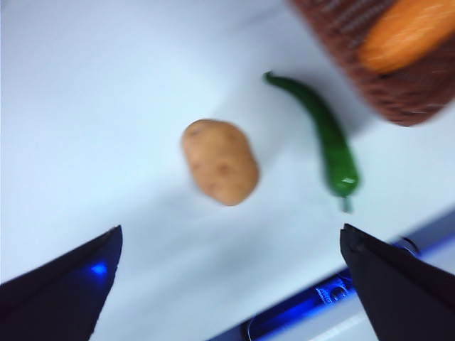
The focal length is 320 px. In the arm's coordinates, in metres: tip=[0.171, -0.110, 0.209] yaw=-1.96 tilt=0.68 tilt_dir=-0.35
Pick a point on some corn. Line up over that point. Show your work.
Corn: pixel (409, 32)
Where the gripper would land: (240, 261)
Offset right in the image ≈ 0.136 m
Offset up in the image ≈ 0.166 m
Image right, in the arm's axes = (cos(yaw), sin(yaw)) = (cos(-1.96), sin(-1.96)) = (-0.379, -0.925)
Image up, in the arm's axes = (-sin(yaw), cos(yaw)) = (0.925, -0.379)
Move = offset right * image right + offset up * image up = 0.136 * (-0.379, -0.925) + 0.166 * (0.925, -0.379) = (0.102, -0.189) m
New position = tip + move = (0.171, -0.110) + (0.102, -0.189) = (0.273, -0.299) m
Length of the move = sqrt(0.102^2 + (-0.189)^2) = 0.215 m
Lined up before moving (within 0.02 m)? 0.215 >= 0.02, so no
